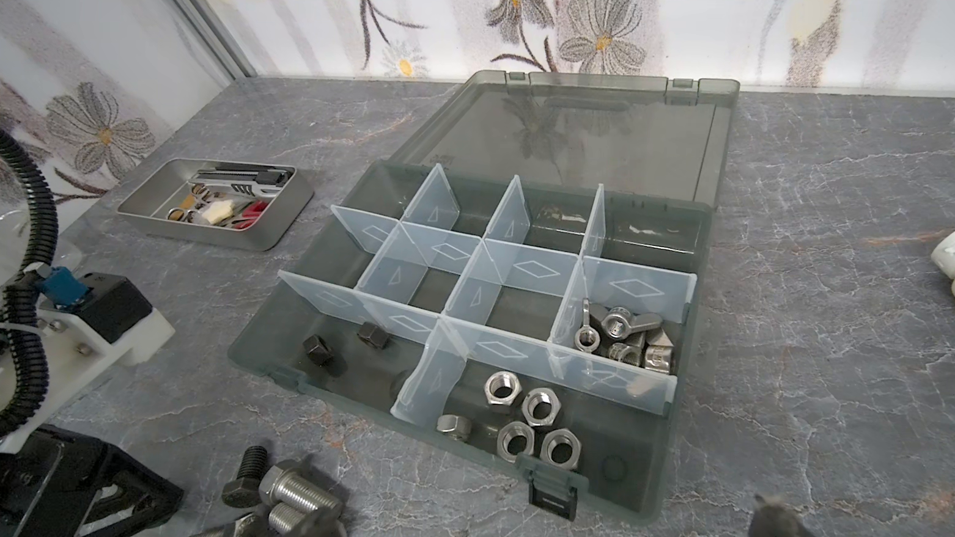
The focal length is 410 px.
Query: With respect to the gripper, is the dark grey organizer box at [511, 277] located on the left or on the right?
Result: left
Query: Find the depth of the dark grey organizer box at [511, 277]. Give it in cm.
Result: 32.2 centimetres
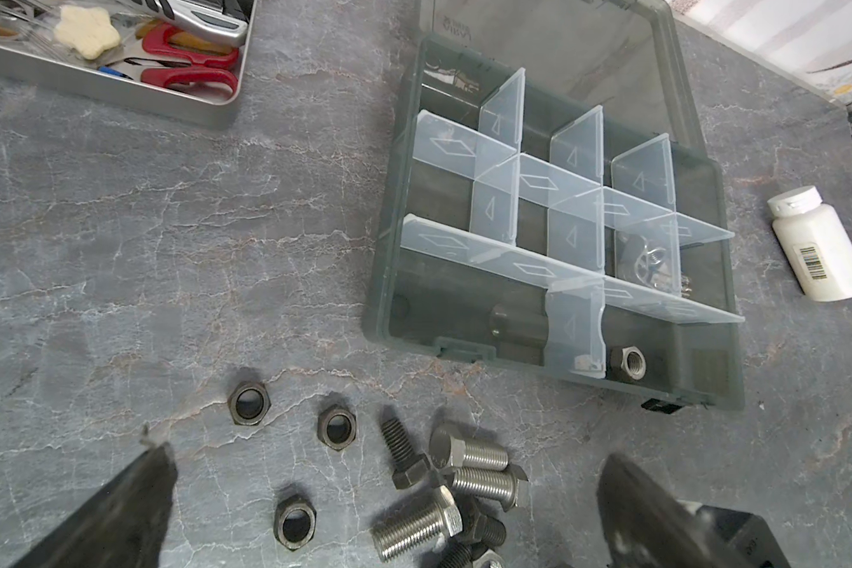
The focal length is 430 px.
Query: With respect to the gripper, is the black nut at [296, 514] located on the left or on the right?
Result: left
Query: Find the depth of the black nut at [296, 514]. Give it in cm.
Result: 23.3 centimetres
